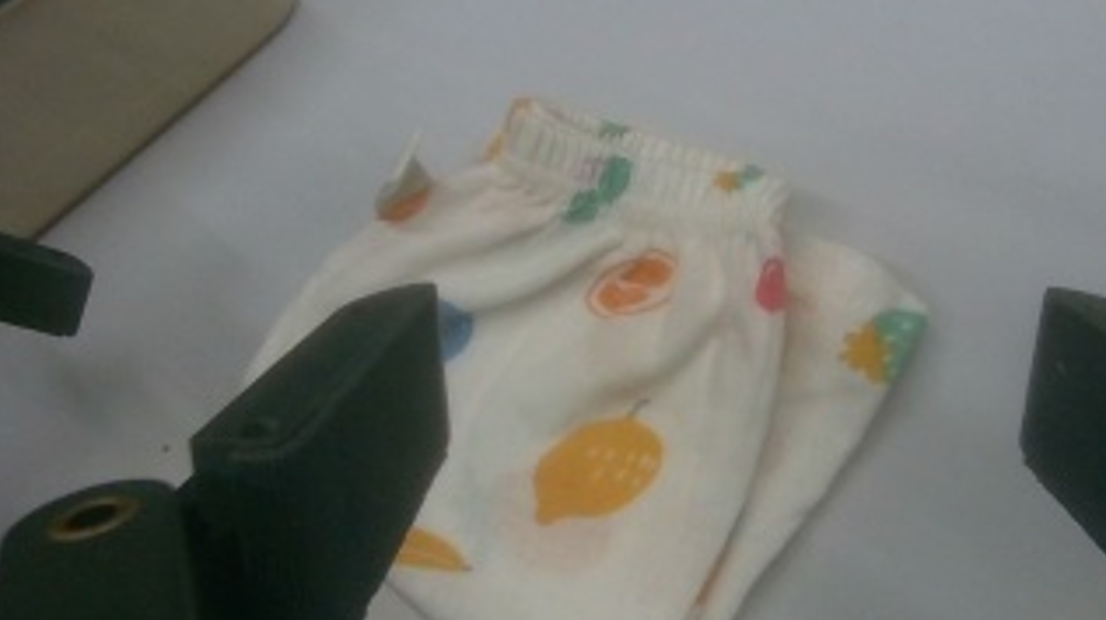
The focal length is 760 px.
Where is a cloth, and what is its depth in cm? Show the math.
Location: (673, 369)
Opposite edges: (408, 597), (753, 165)
Apparent span = sqrt((753 - 408)^2 + (597 - 165)^2) = 553 px
Real span: about 14.2 cm
Depth = focal length * real span / apparent span = 760 * 14.2 / 553 = 19.5 cm
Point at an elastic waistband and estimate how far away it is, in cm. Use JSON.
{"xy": [631, 173], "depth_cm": 22.2}
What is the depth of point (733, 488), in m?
0.177
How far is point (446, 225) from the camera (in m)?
0.232
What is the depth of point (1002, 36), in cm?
24.9
